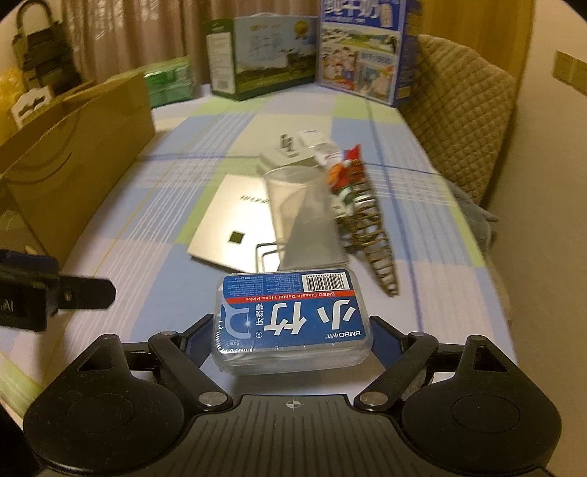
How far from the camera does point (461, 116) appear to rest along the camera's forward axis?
23.25 inches

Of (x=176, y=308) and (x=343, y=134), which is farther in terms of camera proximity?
(x=343, y=134)

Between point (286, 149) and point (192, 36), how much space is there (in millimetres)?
1393

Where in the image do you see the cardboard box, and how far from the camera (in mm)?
(83, 155), 243 mm

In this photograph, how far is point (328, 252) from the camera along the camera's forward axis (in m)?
0.20

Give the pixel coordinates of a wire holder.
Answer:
(303, 217)

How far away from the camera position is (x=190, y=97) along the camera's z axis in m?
0.56

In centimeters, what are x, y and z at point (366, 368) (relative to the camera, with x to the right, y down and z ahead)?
(4.9, 7.8, 17.0)

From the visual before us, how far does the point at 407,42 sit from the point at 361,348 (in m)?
0.62

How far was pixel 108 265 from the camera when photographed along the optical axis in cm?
22.8

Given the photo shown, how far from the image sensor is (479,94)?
53.2 centimetres

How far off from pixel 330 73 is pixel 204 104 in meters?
0.32

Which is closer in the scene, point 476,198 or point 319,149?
point 319,149

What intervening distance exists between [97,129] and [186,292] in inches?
10.16

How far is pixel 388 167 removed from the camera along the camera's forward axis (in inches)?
13.72

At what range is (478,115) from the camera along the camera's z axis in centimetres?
57.2

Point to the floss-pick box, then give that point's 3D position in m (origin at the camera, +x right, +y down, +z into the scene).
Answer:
(291,323), at (-0.001, 0.032, 0.125)

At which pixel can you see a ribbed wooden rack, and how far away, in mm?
(371, 228), 215 mm

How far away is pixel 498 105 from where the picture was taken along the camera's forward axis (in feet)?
1.75

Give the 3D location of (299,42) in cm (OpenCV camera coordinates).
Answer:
(1.4, -52.4, 53.5)

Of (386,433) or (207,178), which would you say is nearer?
(386,433)
